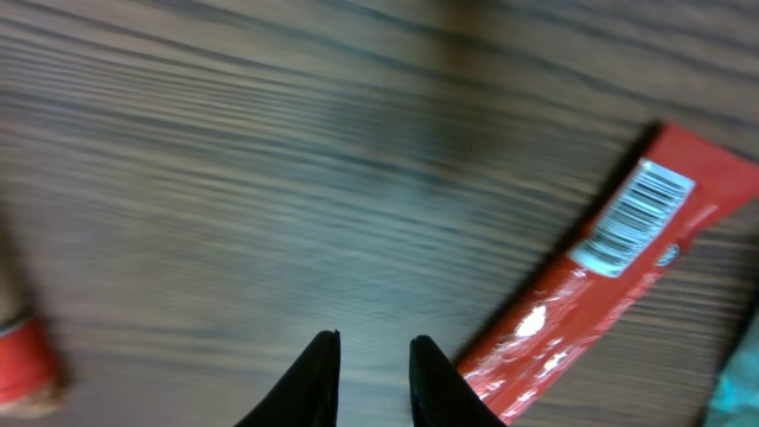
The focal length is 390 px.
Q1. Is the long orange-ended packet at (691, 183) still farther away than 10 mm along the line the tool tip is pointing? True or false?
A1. true

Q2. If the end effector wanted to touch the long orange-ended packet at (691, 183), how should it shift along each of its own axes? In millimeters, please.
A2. 82 mm right, 37 mm up and 22 mm forward.

